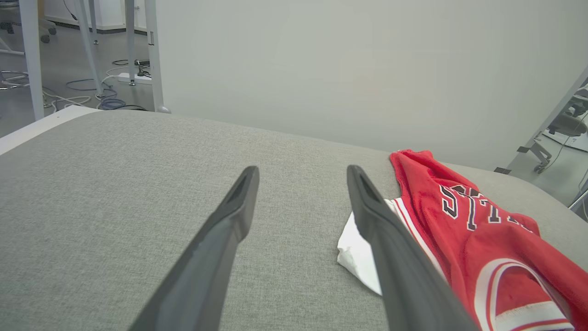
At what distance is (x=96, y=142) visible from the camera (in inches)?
12.29

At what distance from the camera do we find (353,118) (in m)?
0.680

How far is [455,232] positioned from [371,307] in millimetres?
162

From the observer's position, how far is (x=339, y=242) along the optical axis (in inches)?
9.25

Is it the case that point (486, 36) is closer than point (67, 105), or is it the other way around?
point (486, 36)

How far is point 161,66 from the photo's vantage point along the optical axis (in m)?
0.627

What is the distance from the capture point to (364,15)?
0.534 metres

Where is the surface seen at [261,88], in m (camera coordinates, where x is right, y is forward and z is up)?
(-0.090, 0.645, 0.197)

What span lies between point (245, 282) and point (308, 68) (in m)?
0.549

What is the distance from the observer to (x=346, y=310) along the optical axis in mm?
191

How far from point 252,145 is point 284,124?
339mm

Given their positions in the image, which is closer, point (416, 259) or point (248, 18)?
point (416, 259)

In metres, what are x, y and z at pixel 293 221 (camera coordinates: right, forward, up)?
(0.001, 0.256, -0.074)

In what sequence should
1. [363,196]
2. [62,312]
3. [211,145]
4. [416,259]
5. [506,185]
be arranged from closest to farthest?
[416,259], [363,196], [62,312], [211,145], [506,185]

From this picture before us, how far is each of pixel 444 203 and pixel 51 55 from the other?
2.453 metres

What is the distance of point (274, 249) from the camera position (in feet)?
0.734

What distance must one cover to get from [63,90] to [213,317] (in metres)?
1.659

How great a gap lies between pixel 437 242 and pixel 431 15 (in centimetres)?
54.1

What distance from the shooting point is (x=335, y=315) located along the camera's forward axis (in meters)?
0.186

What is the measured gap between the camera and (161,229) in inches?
8.51

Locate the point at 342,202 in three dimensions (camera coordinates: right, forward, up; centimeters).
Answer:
(6.6, 29.9, -6.0)

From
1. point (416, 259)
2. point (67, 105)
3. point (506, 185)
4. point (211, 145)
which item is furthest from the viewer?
point (67, 105)

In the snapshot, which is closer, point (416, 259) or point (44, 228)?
point (416, 259)
